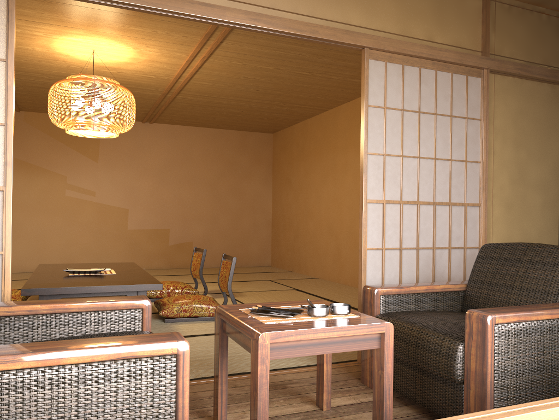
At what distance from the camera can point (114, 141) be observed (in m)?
8.03

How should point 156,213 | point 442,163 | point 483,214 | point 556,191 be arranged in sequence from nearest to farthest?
point 483,214, point 556,191, point 442,163, point 156,213

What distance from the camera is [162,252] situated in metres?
8.35

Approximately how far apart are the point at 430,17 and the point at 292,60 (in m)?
1.93

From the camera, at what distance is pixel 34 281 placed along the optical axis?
3860mm

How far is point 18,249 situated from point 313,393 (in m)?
6.58

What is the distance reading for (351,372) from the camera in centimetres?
279

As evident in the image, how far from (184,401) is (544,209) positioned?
3.28 metres

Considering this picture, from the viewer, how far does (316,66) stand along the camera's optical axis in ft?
16.8

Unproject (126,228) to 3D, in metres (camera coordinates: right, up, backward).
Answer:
(-2.56, -0.15, -8.11)

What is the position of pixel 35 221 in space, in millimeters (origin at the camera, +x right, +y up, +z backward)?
(-3819, -24, -7585)

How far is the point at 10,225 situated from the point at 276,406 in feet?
4.90

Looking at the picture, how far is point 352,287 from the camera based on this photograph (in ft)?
21.0

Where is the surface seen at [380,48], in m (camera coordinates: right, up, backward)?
(0.62, 1.06, -2.99)

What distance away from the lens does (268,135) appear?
911cm

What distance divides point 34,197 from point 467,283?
22.6 feet

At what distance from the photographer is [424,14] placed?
127 inches

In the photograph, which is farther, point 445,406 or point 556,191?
point 556,191

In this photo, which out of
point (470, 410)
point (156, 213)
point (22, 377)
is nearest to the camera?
point (22, 377)

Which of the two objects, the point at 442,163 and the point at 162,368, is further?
the point at 442,163

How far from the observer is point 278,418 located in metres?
2.14

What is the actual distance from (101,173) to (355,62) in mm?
4834
